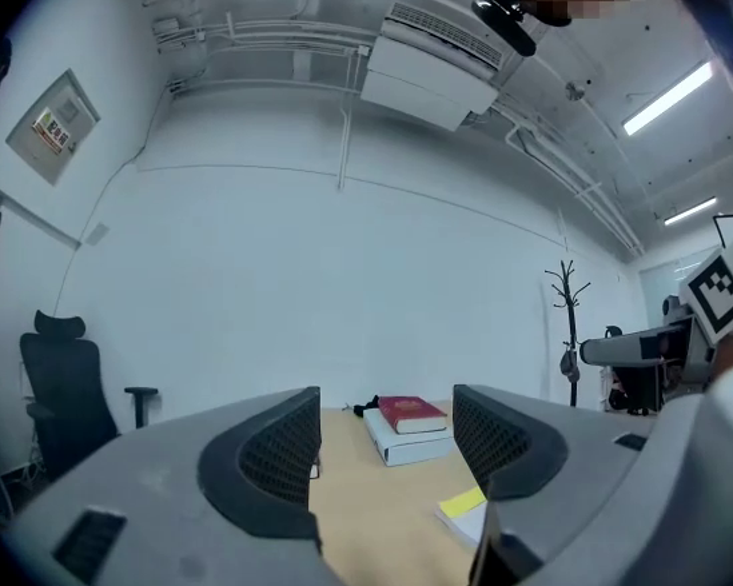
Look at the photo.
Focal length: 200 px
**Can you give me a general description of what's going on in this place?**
A gripper with two dark-padded jaws is held open over a light wood-coloured tabletop, where a red book rests on a white box-like item and some white and yellow paper lies nearby. Behind it is a plain, pale-walled room with a black office chair on the left and a dark coat stand on the right. Pipes, an air-conditioning unit and strip lights run along the ceiling.

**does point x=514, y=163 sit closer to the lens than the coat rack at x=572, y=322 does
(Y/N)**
N

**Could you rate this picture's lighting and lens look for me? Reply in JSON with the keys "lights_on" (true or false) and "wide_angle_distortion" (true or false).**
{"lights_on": true, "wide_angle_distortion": true}

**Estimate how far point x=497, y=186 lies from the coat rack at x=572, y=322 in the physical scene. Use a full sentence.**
The 3D distance between the coat rack at x=572, y=322 and point x=497, y=186 comes to 141.8 centimetres.

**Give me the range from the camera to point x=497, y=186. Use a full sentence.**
The depth at point x=497, y=186 is 157.3 centimetres.

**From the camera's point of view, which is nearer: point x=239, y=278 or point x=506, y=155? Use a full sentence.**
Of point x=239, y=278 and point x=506, y=155, nearest the camera position is point x=239, y=278.

